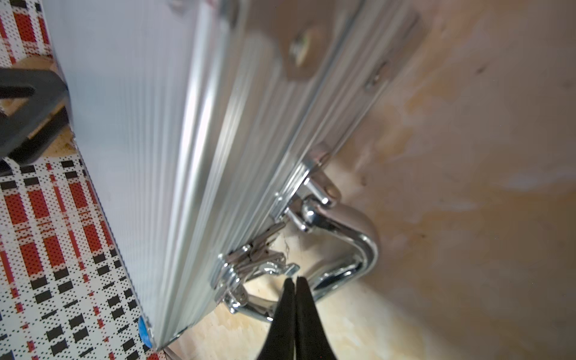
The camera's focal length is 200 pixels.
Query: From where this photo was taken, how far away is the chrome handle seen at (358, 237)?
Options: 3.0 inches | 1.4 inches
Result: 3.0 inches
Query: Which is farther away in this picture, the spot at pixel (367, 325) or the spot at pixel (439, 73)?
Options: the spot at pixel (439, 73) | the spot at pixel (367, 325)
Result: the spot at pixel (367, 325)
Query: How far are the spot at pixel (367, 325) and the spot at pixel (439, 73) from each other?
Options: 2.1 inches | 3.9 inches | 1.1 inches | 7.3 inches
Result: 3.9 inches
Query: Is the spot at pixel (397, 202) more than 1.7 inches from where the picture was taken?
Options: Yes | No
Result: Yes
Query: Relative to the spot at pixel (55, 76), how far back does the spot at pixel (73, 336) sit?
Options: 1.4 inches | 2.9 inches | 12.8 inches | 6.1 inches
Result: 12.8 inches
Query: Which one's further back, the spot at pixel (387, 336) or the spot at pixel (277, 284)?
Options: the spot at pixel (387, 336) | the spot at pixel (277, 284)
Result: the spot at pixel (277, 284)
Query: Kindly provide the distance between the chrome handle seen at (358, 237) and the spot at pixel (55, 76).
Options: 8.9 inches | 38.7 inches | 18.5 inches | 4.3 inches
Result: 8.9 inches
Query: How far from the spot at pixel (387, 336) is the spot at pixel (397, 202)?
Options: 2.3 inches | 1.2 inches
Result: 2.3 inches
